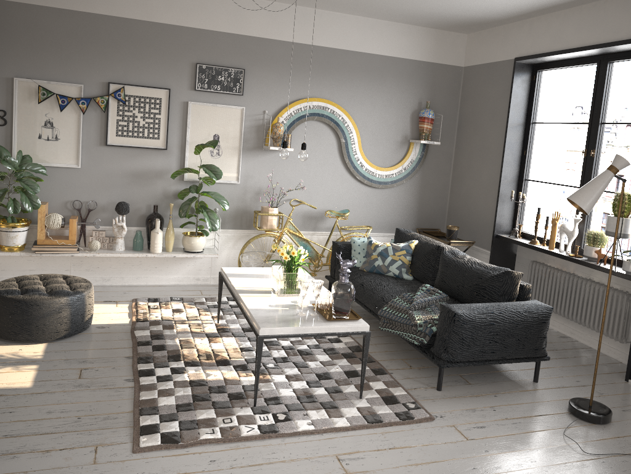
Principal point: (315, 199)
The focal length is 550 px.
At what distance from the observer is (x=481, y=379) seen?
3980mm

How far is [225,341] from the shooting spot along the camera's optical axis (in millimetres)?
4234

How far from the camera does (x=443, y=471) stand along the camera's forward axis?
2817 millimetres

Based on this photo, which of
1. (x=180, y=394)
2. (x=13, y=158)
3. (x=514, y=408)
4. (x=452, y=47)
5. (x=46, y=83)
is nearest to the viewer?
(x=180, y=394)

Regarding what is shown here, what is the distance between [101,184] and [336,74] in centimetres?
270

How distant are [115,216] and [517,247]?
417cm

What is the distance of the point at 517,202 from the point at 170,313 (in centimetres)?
358

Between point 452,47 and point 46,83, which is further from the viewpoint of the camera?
point 452,47

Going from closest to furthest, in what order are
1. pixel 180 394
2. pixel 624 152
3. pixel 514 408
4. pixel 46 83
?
pixel 180 394, pixel 514 408, pixel 46 83, pixel 624 152

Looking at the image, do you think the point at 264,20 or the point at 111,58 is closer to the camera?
the point at 111,58

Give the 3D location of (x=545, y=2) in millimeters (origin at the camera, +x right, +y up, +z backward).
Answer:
(2026, 1741, -4812)

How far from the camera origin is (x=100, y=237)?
5.32 meters

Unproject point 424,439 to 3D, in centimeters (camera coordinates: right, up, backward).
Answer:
(62, -136, -311)

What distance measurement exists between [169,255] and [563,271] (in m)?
3.79

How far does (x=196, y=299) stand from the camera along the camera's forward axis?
5.22 m

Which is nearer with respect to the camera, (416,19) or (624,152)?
(416,19)

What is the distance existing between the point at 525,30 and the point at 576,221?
201cm

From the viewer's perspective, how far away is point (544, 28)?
17.2ft

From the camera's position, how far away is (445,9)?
537cm

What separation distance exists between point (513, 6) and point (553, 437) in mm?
3687

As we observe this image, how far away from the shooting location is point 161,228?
17.9 feet

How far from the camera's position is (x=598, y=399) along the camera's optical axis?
382cm

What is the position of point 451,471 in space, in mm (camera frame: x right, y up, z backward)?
(706, -1406, -2820)
